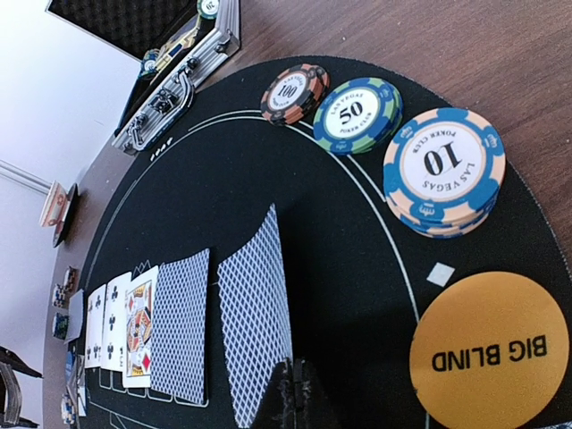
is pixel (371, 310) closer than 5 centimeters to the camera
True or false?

false

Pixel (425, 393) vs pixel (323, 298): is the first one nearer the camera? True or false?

true

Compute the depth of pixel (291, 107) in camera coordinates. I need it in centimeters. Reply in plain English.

Along the camera's viewing axis, pixel (291, 107) is 15.1 centimeters out.

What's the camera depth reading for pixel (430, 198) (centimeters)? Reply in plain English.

Pixel (430, 198) appears at a camera distance of 8.2 centimeters.

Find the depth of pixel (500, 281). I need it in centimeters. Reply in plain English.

Along the camera's viewing axis, pixel (500, 281) is 7.2 centimeters out.

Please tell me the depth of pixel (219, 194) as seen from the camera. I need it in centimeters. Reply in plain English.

Seen from the camera, pixel (219, 194) lies at a depth of 18.2 centimeters.

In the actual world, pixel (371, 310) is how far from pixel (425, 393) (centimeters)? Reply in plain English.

The straight-line distance between pixel (371, 310) and pixel (425, 393) is 3.5 centimeters.

